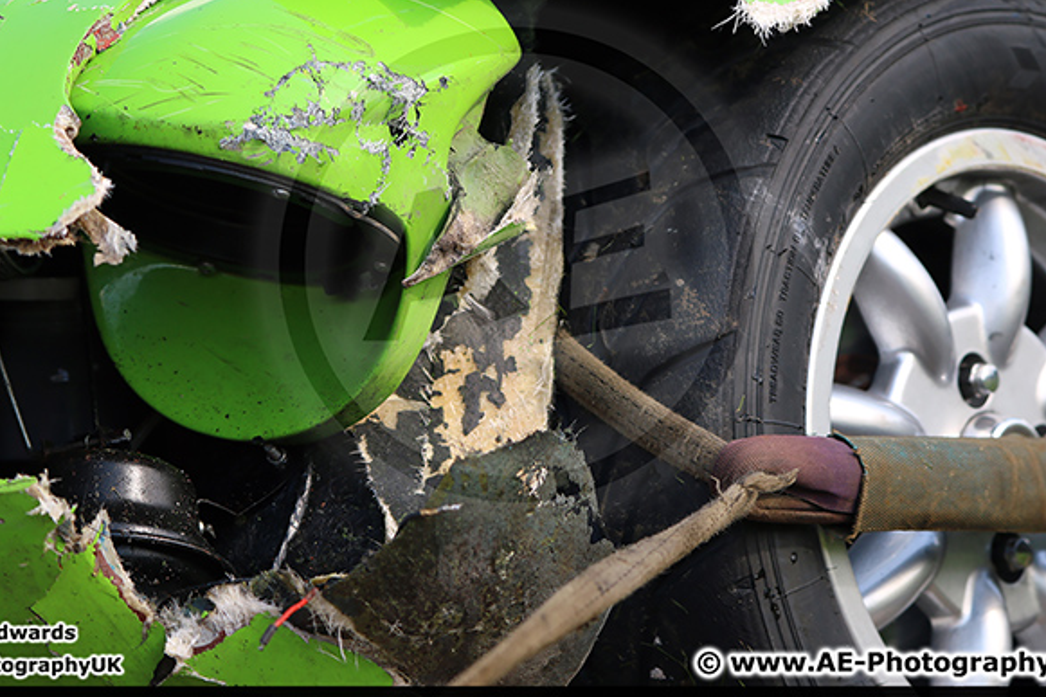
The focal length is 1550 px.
nearest to cam (the silver alloy wheel near 991,384|the black rubber tire near 769,233) ... black rubber tire
depth to the green molded headlight cover near 299,135 (metres) ... 0.75
